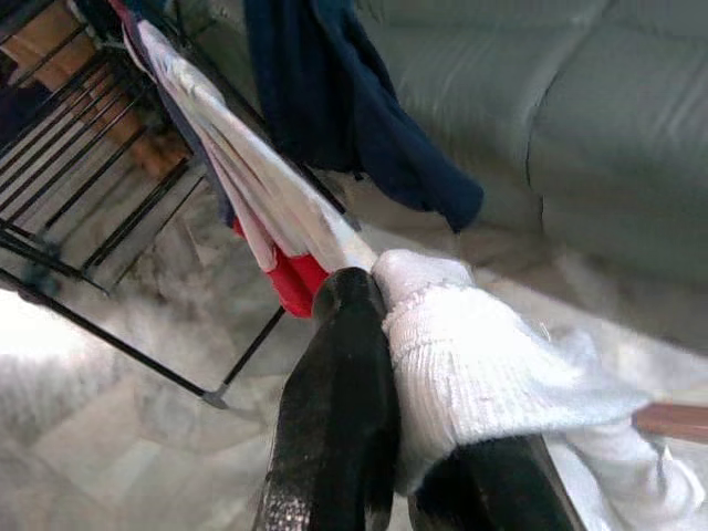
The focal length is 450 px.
Which has more distance from the camera: the spot at (409, 332) or the spot at (34, 431)?
A: the spot at (34, 431) B: the spot at (409, 332)
A: the spot at (34, 431)
Can you measure the spot at (34, 431) to the spot at (676, 124)?
A: 127 in B: 86 in C: 188 in D: 58 in
D: 58 in
What's the distance from my viewpoint to the spot at (288, 114)?
A: 39 in B: 18 in
B: 18 in
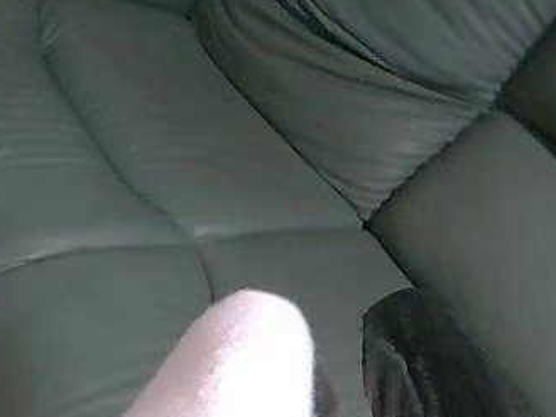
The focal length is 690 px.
Which has more distance from the camera: the spot at (90, 26) or the spot at (538, 164)?
A: the spot at (90, 26) B: the spot at (538, 164)
A: the spot at (90, 26)
Can you measure the spot at (330, 176) to the spot at (416, 254)?
A: 20 in B: 37 in C: 11 in D: 6 in
D: 6 in
What's the distance from my viewpoint to the spot at (416, 254)?
A: 7 in B: 15 in C: 33 in
C: 33 in
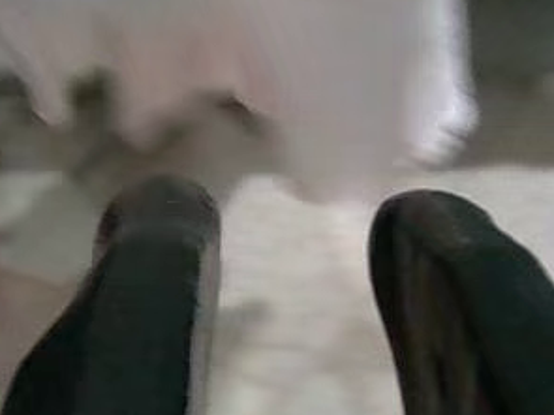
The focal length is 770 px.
Which has more distance from the camera: the spot at (252, 367) or the spot at (207, 231)?
A: the spot at (252, 367) B: the spot at (207, 231)
A: the spot at (252, 367)
Can you measure the spot at (207, 231) to the spot at (252, 367)?
A: 29 in B: 55 in
A: 29 in
What's the distance from my viewpoint to the spot at (496, 252)?
A: 2 in B: 5 in C: 3 in
C: 3 in
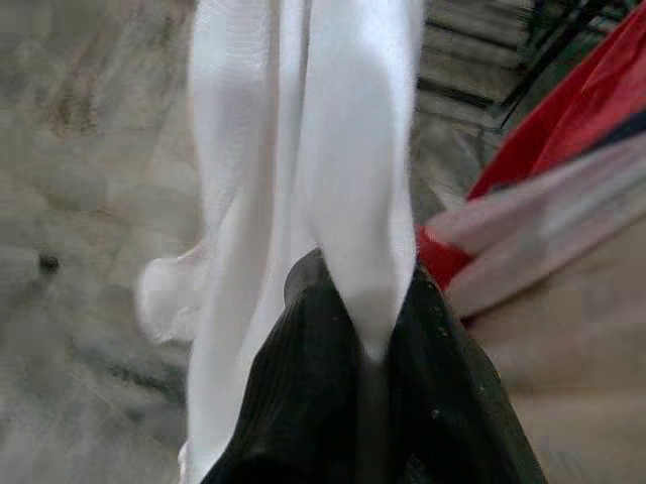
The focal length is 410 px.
Which has more distance from the camera: the spot at (118, 130) or the spot at (110, 385)?
A: the spot at (110, 385) B: the spot at (118, 130)
B: the spot at (118, 130)
Can you measure the spot at (15, 67) to the spot at (82, 234)?
A: 12 in B: 32 in C: 16 in D: 23 in
D: 23 in
What's the distance from my viewpoint to the spot at (82, 234)?
A: 14 in B: 33 in C: 9 in D: 21 in
B: 33 in
